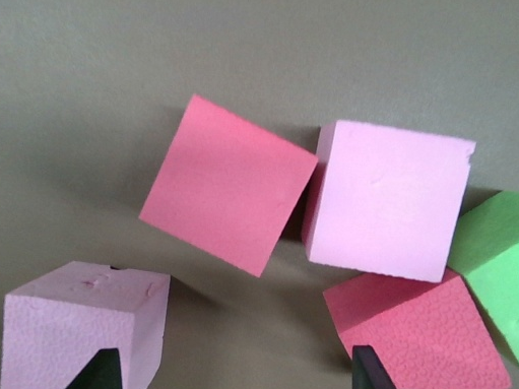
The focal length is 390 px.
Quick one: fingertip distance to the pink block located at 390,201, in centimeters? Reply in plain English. Straight-line range from the fingertips to the pink block located at 390,201: 9.0 cm.
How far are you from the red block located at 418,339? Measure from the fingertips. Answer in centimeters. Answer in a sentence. From the end effector fingertips to the red block located at 418,339 it is 8.0 cm.
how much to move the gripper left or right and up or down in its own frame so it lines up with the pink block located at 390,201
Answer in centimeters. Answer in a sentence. To line the gripper up with the pink block located at 390,201 in its own frame, it should move 6.5 cm right and 6.2 cm up.
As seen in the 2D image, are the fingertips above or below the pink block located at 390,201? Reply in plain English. The fingertips appear below the pink block located at 390,201 in the 2D image.
